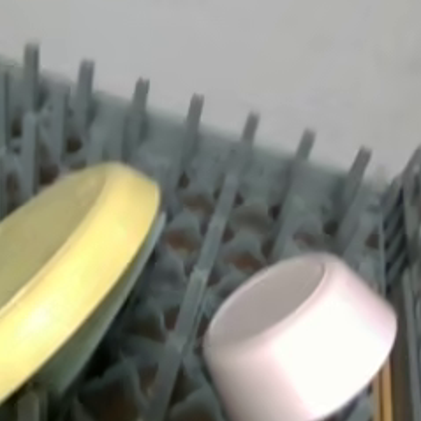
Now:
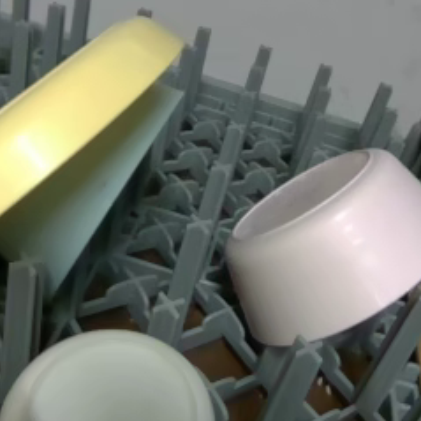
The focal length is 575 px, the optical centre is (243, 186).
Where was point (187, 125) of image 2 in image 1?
[183, 182]
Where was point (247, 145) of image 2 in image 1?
[238, 199]
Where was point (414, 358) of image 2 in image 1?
out of view
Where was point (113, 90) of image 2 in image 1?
[94, 278]
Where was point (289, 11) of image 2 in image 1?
[281, 65]
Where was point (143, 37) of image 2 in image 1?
[121, 214]
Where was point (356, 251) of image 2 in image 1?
[305, 366]
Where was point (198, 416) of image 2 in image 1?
out of view
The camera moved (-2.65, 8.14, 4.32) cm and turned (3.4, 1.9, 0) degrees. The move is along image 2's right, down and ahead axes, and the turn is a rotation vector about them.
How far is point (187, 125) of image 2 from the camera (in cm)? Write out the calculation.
In image 1: (183, 182)
Lens distortion: small
With the camera's turn undone = (183, 182) rotated by (-3.4, -1.9, 0) degrees = (164, 216)
Parallax in y = 216 - 125 = 91 px
Pixels from centre = 216 - 186 = 30 px
Depth = (focal length × move down - pixels from centre × move ahead) / parallax = (575 × 8.14 - 30 × 4.32) / 91 = (4680.5 - 129.6) / 91 = 4550.9 / 91 = 50.0 cm
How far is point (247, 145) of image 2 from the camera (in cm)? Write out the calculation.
In image 1: (238, 199)
Lens distortion: small
With the camera's turn undone = (238, 199) rotated by (-3.4, -1.9, 0) degrees = (219, 233)
Parallax in y = 233 - 145 = 88 px
Pixels from centre = 233 - 186 = 47 px
Depth = (focal length × move down - pixels from centre × move ahead) / parallax = (575 × 8.14 - 47 × 4.32) / 88 = (4680.5 - 203.04) / 88 = 4477.46 / 88 = 50.9 cm
